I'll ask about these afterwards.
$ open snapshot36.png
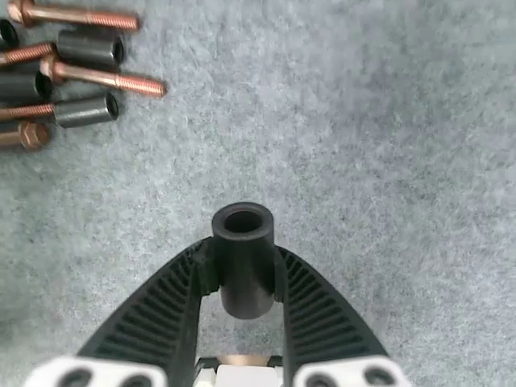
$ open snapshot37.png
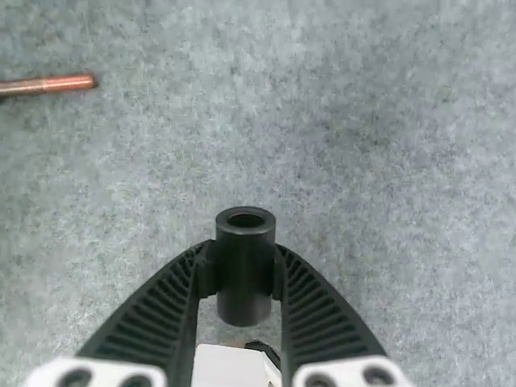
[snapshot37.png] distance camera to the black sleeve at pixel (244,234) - 0.12 meters
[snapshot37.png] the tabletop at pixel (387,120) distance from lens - 0.25 meters
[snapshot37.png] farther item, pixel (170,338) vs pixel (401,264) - pixel (401,264)
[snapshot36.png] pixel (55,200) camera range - 0.25 meters
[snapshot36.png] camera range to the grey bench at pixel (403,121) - 0.24 meters
